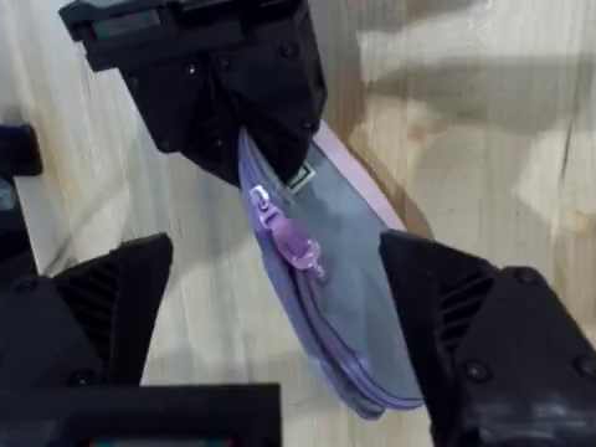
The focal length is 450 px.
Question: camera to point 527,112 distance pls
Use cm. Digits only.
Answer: 27.3

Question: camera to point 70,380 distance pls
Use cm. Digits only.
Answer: 10.6

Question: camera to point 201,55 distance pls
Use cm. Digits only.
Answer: 19.4

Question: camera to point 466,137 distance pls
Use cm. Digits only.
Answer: 28.7

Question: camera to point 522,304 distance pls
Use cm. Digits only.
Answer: 13.0

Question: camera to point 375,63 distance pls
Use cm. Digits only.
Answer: 28.9

